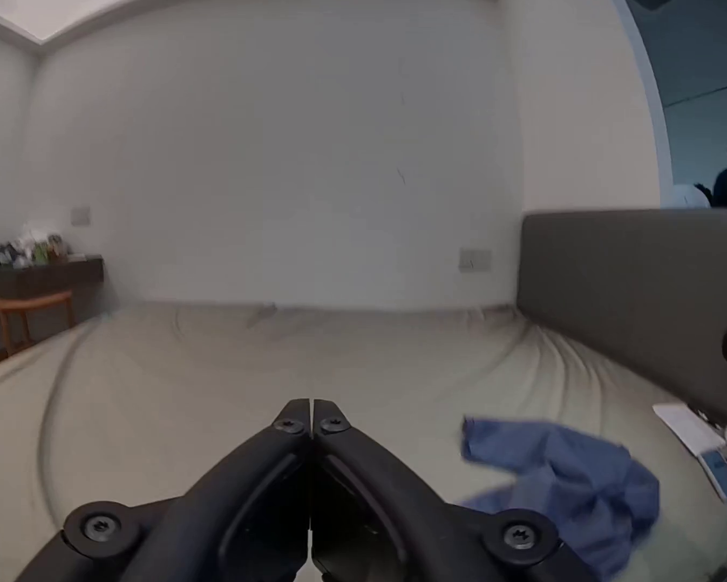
How far does the camera sit from the spot at pixel column 290, row 176?
A) 231 cm
B) 131 cm
B) 131 cm
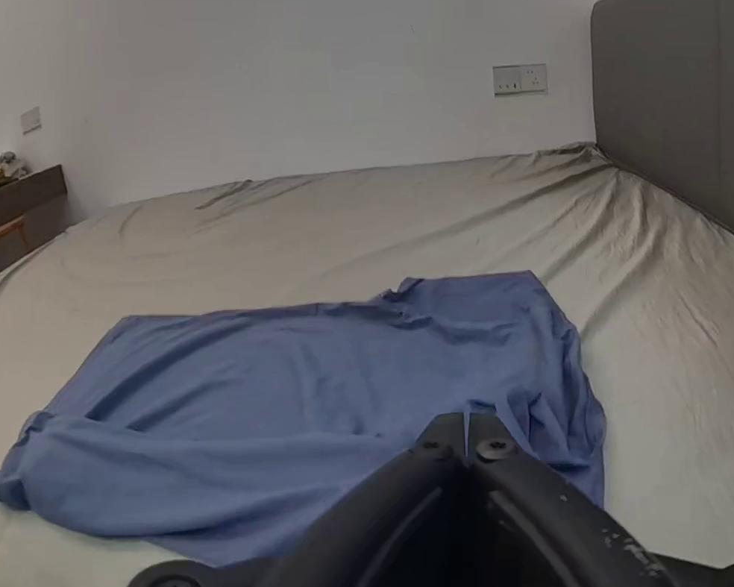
How far does the camera sit from the spot at pixel column 324, row 11?
A) 117 cm
B) 240 cm
A) 117 cm
